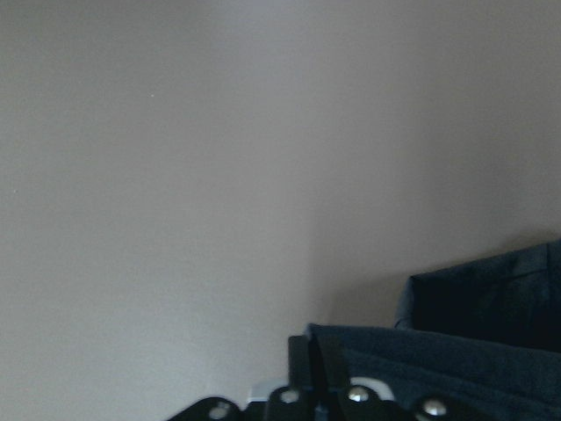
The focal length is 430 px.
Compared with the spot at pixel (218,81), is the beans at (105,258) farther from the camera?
not found
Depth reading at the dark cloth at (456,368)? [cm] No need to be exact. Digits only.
19
